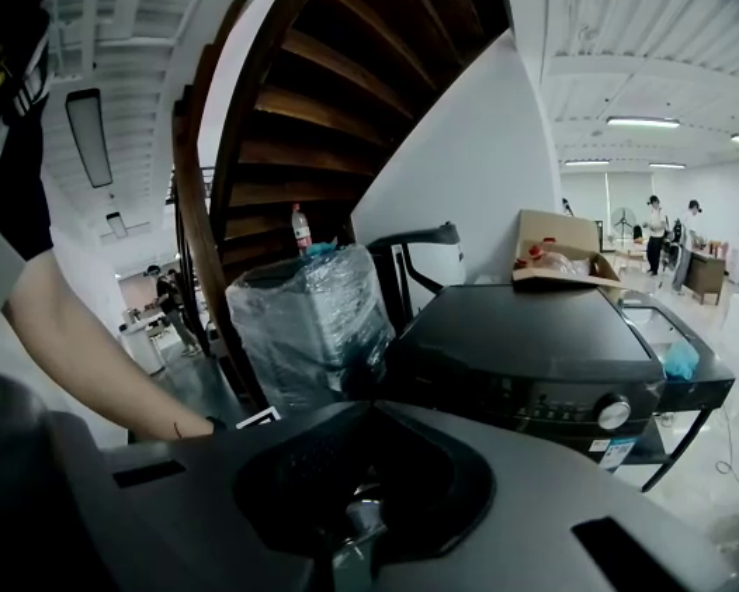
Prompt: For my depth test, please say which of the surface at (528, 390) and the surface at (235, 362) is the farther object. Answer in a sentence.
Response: Between the surface at (528, 390) and the surface at (235, 362), the one lying at greater depth is the surface at (235, 362).

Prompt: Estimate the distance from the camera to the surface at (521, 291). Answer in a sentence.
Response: From the lens, the surface at (521, 291) is about 64.1 cm away.

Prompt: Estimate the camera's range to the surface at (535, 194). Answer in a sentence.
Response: From the lens, the surface at (535, 194) is about 115.1 cm away.

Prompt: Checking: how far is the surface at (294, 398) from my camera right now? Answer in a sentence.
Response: The estimated depth of the surface at (294, 398) from the camera is 84.2 cm.

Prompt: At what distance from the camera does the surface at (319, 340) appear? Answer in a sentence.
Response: The surface at (319, 340) sits 73.6 cm from the camera.

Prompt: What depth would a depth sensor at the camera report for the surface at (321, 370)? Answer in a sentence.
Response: In camera coordinates, the surface at (321, 370) has a depth of 76.7 cm.

